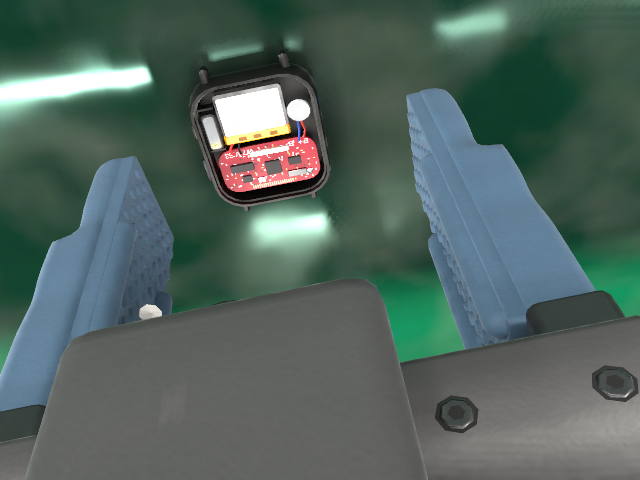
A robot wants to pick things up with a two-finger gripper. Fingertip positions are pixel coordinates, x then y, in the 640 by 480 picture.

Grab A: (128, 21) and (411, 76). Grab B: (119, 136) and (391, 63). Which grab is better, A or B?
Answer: B

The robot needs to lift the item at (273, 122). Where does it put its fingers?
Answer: [[162, 151], [358, 110]]

